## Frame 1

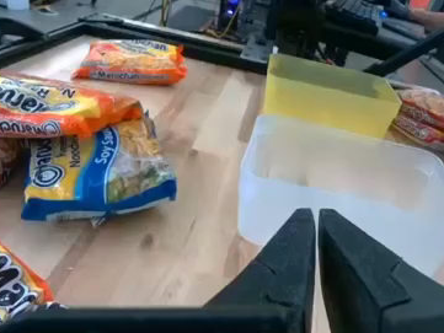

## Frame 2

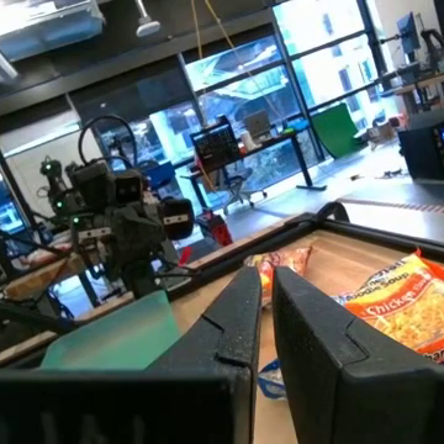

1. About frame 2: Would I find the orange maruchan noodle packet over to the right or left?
right
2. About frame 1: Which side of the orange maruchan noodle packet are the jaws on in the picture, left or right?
right
